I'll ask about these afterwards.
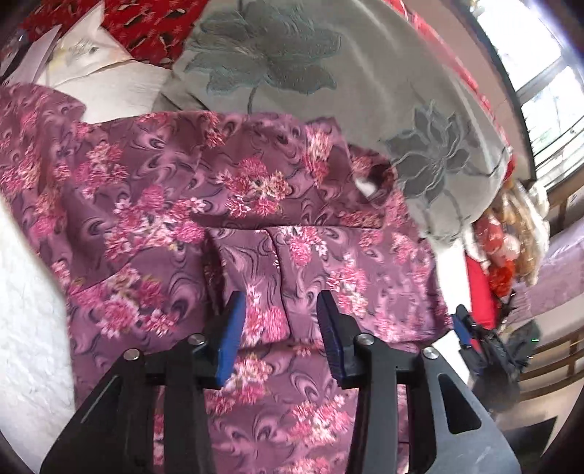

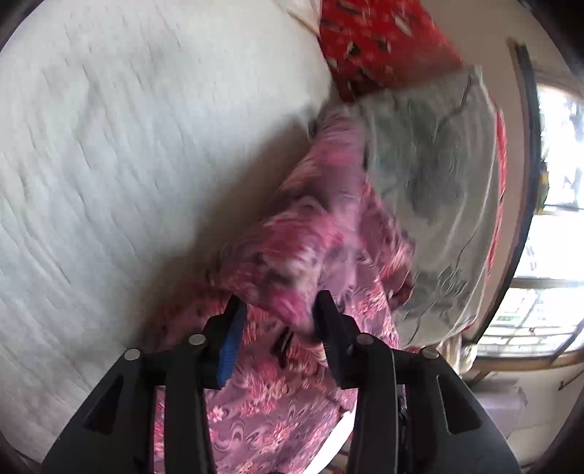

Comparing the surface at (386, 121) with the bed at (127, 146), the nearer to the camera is the bed at (127, 146).
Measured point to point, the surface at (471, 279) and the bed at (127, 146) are 19.0 in apart.
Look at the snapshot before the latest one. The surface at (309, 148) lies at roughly 8.1 in from the camera.
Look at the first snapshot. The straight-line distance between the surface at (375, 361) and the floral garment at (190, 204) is 7.0 in.
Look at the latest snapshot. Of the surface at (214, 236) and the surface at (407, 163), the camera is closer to the surface at (214, 236).
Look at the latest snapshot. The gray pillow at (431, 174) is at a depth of 8.6 in.
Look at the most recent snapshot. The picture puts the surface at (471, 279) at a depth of 11.8 in.
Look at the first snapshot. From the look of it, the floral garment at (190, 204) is 7.1 in from the camera.
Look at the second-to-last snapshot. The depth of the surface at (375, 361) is 2.5 in.
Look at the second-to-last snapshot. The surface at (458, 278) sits 19.5 in from the camera.
